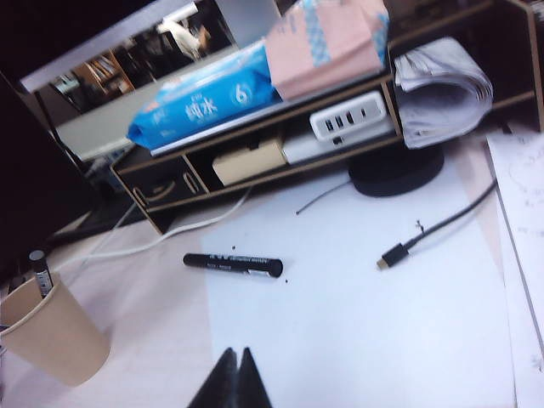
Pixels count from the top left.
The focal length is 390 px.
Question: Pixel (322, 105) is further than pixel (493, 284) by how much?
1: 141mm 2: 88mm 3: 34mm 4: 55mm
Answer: 1

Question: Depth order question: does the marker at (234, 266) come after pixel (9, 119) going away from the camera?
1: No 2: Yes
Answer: 1

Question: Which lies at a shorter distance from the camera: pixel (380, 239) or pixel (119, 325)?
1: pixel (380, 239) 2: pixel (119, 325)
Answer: 1

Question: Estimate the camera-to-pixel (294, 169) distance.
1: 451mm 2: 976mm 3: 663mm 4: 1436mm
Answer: 1

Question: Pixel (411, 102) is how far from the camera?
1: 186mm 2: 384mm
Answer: 2

